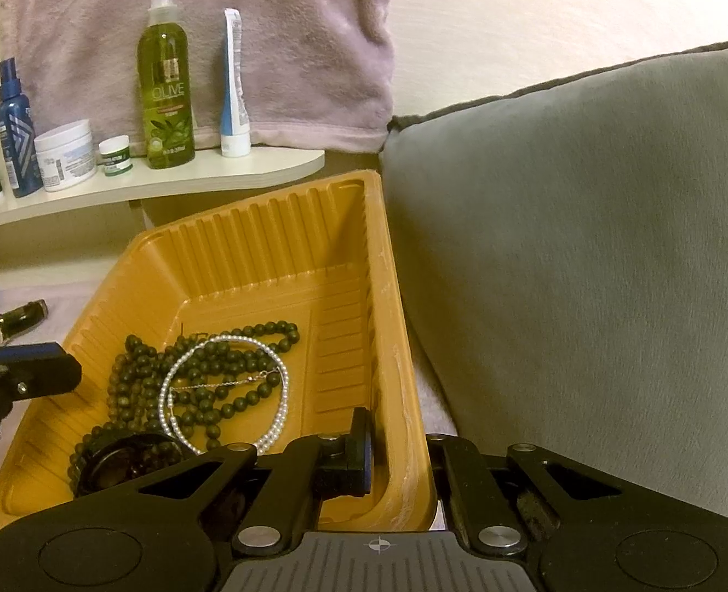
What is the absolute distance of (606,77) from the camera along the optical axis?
0.560ft

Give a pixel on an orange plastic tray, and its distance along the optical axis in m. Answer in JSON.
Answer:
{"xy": [248, 248], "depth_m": 0.308}

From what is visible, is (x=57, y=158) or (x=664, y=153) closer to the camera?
(x=664, y=153)

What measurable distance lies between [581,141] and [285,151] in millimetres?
260

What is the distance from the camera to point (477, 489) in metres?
0.065

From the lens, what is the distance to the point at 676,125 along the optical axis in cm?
13.0

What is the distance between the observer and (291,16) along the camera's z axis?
293 mm

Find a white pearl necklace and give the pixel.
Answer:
(172, 380)

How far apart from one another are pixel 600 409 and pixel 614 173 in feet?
0.345

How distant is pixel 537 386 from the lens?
18.1cm

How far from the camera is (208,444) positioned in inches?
7.49

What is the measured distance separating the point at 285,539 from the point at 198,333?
25.1cm

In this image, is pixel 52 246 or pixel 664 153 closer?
pixel 664 153

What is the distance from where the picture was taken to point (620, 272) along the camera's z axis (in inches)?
5.94

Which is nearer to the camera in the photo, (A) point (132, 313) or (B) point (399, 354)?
(B) point (399, 354)

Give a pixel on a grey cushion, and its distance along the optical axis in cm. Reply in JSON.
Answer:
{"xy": [599, 248], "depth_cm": 15.9}

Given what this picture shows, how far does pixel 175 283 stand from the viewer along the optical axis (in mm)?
315

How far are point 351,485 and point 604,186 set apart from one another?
162 millimetres

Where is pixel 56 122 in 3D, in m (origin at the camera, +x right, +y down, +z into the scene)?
(-0.315, -0.181, 0.307)

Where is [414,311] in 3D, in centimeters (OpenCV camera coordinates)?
(3.3, 1.0, 27.2)
